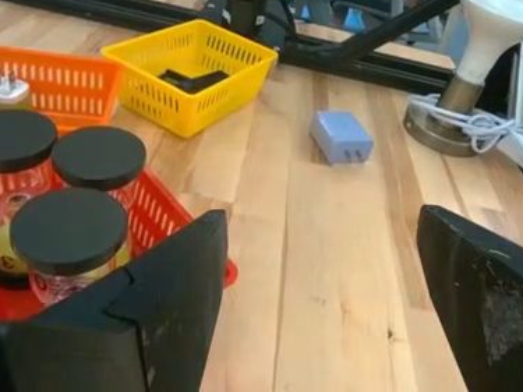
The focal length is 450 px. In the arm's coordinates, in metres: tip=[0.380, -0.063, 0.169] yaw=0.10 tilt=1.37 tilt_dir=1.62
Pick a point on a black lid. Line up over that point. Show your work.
Black lid: pixel (3, 140)
Where the gripper would land: below the image
Error right in the image ~ -0.139 m
Error up in the image ~ 0.109 m
Image right, in the arm's axes = (cos(yaw), sin(yaw)) = (cos(0.10), sin(0.10)) = (0.995, 0.100)
Image up, in the arm's axes = (-sin(yaw), cos(yaw)) = (-0.100, 0.995)
Move = error right * image right + error up * image up = -0.139 * (0.995, 0.100) + 0.109 * (-0.100, 0.995) = (-0.149, 0.095) m
Goal = tip + move = (0.380, -0.063) + (-0.149, 0.095) = (0.231, 0.032) m
Distance to move = sqrt((-0.149)**2 + 0.095**2) = 0.177 m
Lined up to begin with (within 0.02 m)? 0.177 >= 0.02, so no
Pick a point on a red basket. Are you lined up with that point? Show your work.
Red basket: pixel (159, 216)
Where the gripper would land: below the image
Error right in the image ~ -0.063 m
Error up in the image ~ 0.137 m
Image right, in the arm's axes = (cos(yaw), sin(yaw)) = (cos(0.10), sin(0.10)) = (0.995, 0.100)
Image up, in the arm's axes = (-sin(yaw), cos(yaw)) = (-0.100, 0.995)
Move = error right * image right + error up * image up = -0.063 * (0.995, 0.100) + 0.137 * (-0.100, 0.995) = (-0.076, 0.130) m
Goal = tip + move = (0.380, -0.063) + (-0.076, 0.130) = (0.304, 0.067) m
Distance to move = sqrt((-0.076)**2 + 0.130**2) = 0.151 m
Lined up (within 0.02 m)? 0.151 >= 0.02, so no
